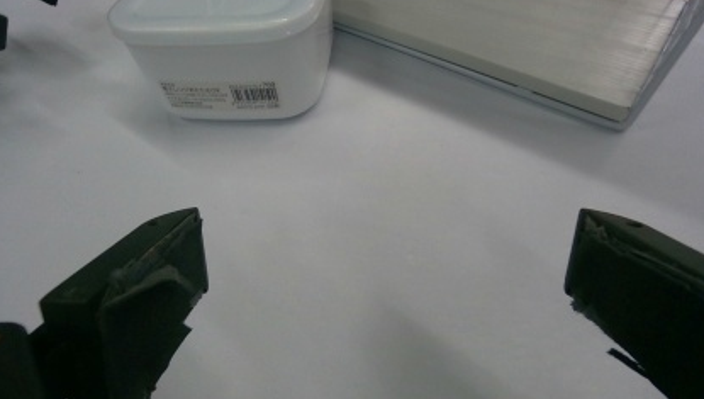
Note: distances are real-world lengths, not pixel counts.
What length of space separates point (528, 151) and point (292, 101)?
13.7 centimetres

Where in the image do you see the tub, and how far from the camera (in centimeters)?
(223,46), 18.5 centimeters

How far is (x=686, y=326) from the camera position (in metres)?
0.062

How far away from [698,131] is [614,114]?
0.048m

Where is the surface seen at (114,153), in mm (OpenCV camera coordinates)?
(-143, -28, 221)

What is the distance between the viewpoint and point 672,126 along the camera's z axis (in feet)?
0.679

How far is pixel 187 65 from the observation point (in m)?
0.195

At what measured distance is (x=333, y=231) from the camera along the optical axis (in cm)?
17.9

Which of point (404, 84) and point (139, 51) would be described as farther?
point (404, 84)

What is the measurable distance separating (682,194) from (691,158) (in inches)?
1.11

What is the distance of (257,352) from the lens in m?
0.147

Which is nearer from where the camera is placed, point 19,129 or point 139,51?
point 139,51

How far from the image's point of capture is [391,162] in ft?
0.670

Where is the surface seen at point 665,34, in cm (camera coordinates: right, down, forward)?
(20.6, -10.8, 24.0)

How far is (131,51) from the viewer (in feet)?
0.629

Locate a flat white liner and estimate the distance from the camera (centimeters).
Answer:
(536, 46), 24.0 centimeters

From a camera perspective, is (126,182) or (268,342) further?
(126,182)

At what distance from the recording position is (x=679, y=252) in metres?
0.068
